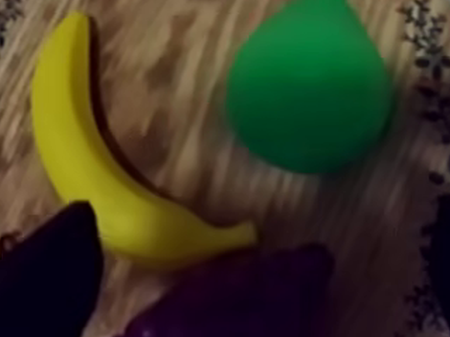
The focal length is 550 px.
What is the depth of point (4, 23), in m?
0.279
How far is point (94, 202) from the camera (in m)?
0.222
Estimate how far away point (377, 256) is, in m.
0.225
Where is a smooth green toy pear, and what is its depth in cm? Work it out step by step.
Position in the image: (308, 97)
Edge pixels: (271, 17), (342, 167)
Span in the image = sqrt((342 - 271)**2 + (167 - 17)**2) = 166 px
Physical span ~ 6.3 cm
Depth = focal length * physical span / span in the image = 550 * 6.3 / 166 = 20.9 cm
